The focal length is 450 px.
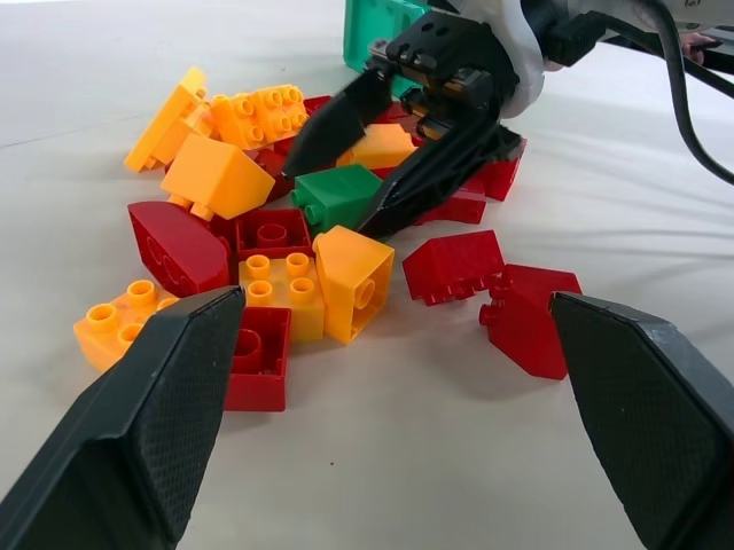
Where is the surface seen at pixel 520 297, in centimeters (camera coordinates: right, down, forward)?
(5.7, 0.8, 16.7)

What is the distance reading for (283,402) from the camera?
145mm

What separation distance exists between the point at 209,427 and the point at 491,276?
0.13m

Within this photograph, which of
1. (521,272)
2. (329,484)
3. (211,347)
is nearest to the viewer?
(211,347)

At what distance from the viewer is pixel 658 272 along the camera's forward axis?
23.5 cm

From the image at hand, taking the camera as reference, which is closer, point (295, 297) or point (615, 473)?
point (615, 473)

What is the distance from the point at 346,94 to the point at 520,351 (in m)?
0.14

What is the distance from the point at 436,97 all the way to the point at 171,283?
0.460 ft

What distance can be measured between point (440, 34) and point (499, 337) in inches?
5.37

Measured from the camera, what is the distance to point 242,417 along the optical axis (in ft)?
0.48

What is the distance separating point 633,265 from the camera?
237 millimetres

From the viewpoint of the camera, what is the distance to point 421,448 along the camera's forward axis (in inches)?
5.64

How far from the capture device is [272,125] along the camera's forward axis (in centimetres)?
24.5

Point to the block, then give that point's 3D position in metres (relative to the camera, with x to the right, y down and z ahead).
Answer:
(343, 197), at (-0.010, -0.034, 0.197)

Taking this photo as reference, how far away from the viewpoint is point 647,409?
69 millimetres

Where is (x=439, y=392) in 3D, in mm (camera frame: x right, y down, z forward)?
(26, 42, 163)

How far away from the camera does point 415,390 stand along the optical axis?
0.16 m

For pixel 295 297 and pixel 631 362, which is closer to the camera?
pixel 631 362
